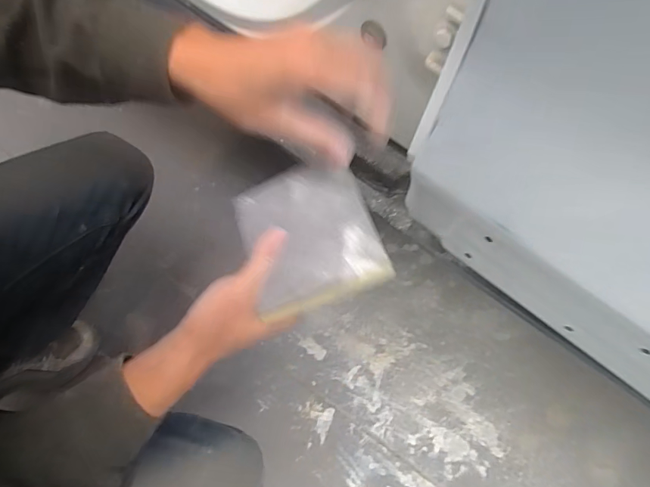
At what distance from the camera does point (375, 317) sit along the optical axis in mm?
808

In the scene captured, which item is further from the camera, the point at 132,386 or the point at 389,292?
the point at 389,292

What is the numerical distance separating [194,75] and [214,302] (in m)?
0.16

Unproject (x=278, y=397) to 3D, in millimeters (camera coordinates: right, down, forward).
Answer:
(-81, 269, 745)

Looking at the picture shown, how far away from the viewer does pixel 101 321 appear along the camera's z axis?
758 mm

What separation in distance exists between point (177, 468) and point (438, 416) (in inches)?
18.98

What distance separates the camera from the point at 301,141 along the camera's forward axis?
1.008 feet

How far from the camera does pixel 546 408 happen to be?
29.73 inches

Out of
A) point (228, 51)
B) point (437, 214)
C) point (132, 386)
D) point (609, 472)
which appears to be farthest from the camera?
point (609, 472)

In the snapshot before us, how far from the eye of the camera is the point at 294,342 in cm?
78.1

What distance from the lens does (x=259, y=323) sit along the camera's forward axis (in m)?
0.30

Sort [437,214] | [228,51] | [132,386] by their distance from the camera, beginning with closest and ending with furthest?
[228,51], [132,386], [437,214]

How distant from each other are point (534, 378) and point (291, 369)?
0.44m

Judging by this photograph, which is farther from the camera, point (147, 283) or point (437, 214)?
point (147, 283)

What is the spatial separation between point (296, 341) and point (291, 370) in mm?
53

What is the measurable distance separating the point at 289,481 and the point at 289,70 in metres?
0.66

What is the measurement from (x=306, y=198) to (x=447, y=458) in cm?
59.8

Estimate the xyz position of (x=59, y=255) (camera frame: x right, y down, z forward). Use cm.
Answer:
(-31.8, 1.4, 50.9)

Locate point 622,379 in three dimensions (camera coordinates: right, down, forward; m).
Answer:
(0.293, 0.134, 0.419)

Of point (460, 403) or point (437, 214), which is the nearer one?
point (437, 214)

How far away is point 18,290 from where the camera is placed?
0.49 m

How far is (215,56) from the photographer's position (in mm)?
285

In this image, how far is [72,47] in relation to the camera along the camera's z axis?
29.5cm
